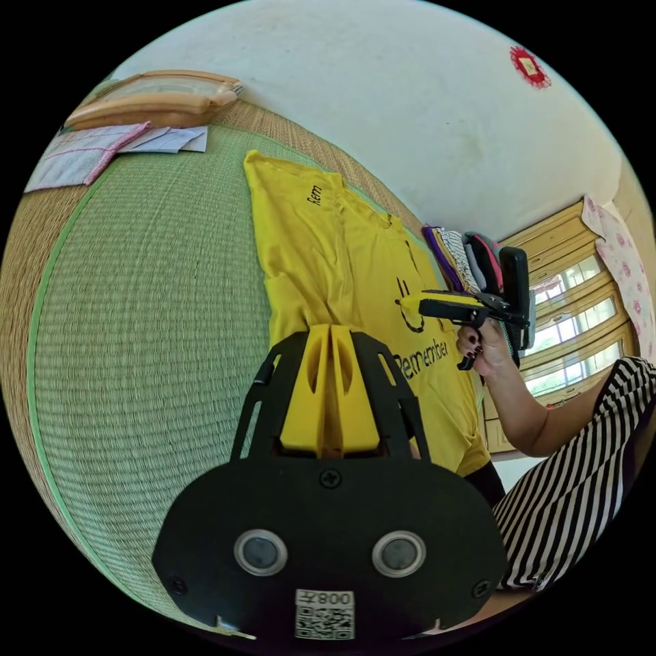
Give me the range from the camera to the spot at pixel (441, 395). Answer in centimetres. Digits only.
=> 37.5
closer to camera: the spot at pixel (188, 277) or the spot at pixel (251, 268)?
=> spot at pixel (188, 277)
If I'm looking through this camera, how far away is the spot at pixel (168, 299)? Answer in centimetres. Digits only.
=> 11.8
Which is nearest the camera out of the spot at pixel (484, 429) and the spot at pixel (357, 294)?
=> spot at pixel (357, 294)
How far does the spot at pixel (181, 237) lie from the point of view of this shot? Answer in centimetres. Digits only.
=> 13.5
